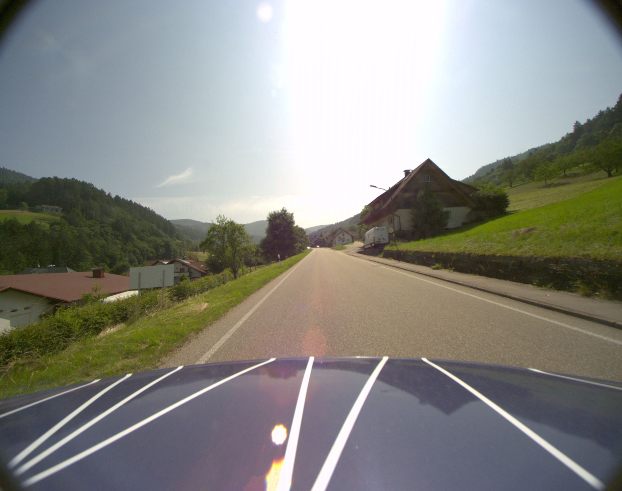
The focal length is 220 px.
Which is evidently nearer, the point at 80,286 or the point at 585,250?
the point at 585,250

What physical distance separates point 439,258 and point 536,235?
14.2 feet

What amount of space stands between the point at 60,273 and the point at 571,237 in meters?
52.0

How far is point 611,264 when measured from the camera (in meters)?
4.93

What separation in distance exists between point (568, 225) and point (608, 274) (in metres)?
3.35

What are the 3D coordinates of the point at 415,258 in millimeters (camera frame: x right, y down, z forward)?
(6970, 693, 14779)

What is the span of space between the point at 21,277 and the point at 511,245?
46444 mm

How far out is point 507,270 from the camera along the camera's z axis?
761 centimetres

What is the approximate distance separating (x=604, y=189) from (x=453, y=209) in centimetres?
2323

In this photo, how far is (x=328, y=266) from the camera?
58.6 ft

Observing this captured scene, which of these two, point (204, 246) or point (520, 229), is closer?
point (520, 229)

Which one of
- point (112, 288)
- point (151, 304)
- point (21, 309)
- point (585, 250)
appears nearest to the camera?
point (585, 250)

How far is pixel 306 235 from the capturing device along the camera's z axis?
202 ft

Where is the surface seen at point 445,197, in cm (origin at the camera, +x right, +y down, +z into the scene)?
(1903, -720, 3109)

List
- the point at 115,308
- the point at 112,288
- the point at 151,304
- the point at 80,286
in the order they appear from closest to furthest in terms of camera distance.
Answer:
1. the point at 115,308
2. the point at 151,304
3. the point at 80,286
4. the point at 112,288

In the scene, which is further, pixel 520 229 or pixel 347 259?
pixel 347 259

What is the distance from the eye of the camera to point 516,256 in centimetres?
739

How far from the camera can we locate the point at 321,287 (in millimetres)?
9033

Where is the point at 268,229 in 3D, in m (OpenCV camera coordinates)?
(-9.17, -3.82, 45.34)

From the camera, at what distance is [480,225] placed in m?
27.5

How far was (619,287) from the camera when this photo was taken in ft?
15.6

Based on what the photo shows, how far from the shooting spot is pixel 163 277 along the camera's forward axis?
7.03m

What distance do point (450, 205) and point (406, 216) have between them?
261 inches
